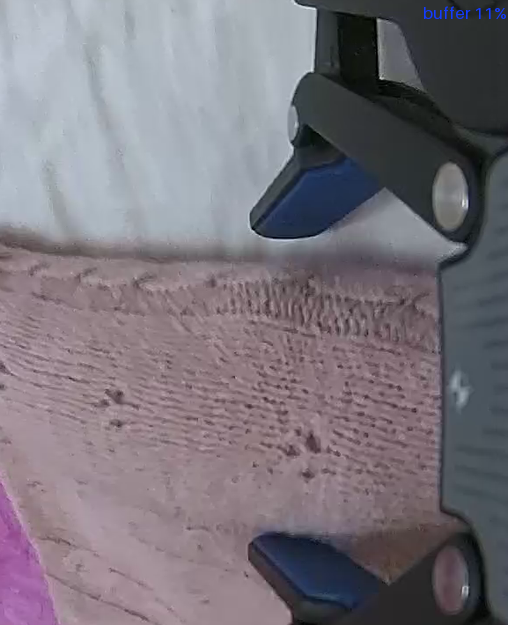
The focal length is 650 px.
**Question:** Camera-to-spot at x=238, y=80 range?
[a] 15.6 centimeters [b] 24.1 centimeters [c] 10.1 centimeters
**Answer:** a

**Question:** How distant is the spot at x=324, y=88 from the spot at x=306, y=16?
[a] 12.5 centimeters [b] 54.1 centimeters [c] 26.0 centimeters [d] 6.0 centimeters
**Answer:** d

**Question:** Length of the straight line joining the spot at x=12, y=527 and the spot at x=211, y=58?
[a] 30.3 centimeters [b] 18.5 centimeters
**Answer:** a

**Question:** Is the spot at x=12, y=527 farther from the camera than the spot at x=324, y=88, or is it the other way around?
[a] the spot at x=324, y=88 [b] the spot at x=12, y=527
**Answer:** b

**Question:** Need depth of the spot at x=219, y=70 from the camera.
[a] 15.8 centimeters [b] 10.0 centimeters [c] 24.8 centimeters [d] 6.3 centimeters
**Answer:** a

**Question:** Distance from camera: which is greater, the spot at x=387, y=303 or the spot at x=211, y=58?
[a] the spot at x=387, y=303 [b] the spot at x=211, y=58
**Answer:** b

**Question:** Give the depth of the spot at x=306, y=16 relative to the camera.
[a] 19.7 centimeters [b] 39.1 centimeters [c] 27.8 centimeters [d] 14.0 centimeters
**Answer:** d

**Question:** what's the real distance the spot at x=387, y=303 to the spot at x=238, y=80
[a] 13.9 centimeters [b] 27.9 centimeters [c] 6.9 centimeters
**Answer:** c

